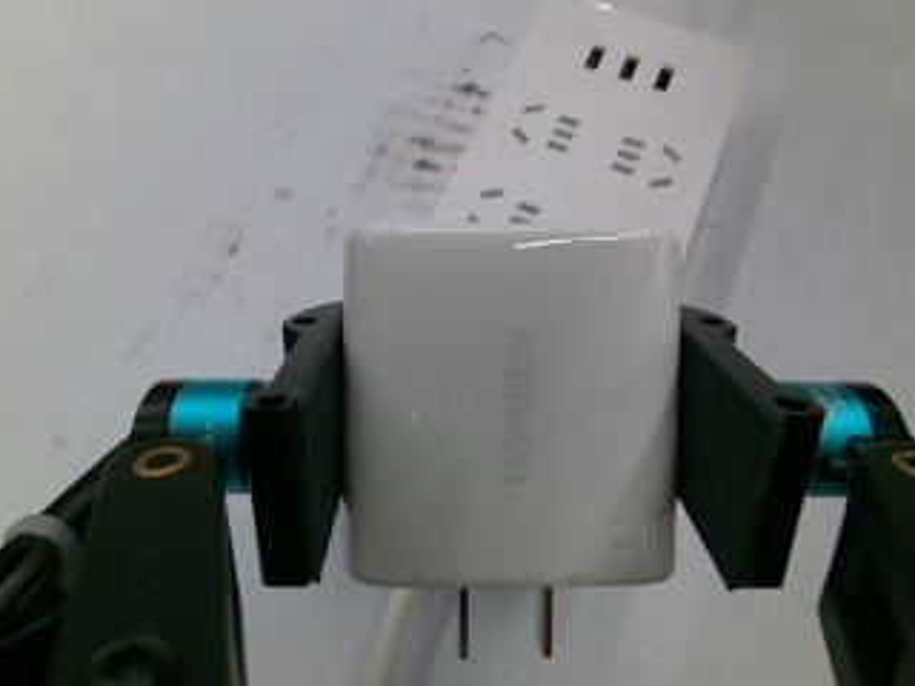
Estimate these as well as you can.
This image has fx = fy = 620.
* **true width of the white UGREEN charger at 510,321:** 5 centimeters
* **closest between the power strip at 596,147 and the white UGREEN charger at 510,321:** the white UGREEN charger
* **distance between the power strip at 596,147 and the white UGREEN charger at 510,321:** 16 centimeters
